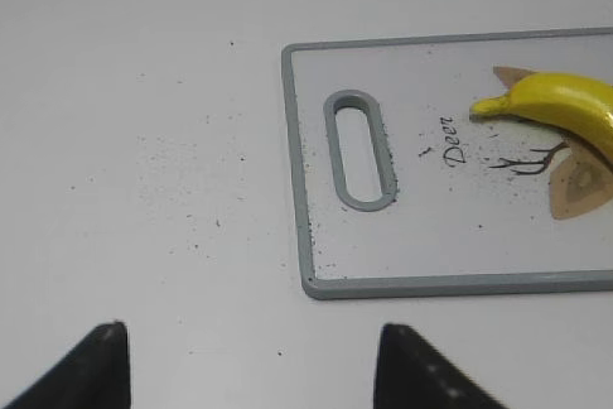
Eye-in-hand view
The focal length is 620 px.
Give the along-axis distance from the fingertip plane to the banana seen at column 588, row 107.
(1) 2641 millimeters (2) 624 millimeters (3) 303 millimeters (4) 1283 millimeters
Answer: (3) 303 millimeters
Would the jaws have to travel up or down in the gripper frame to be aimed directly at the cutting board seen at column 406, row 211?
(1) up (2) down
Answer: (2) down
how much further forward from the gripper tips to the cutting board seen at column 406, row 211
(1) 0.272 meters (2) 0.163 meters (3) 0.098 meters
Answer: (1) 0.272 meters
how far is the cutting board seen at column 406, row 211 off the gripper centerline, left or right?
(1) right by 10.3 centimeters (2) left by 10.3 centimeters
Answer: (1) right by 10.3 centimeters
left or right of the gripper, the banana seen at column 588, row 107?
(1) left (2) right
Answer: (2) right
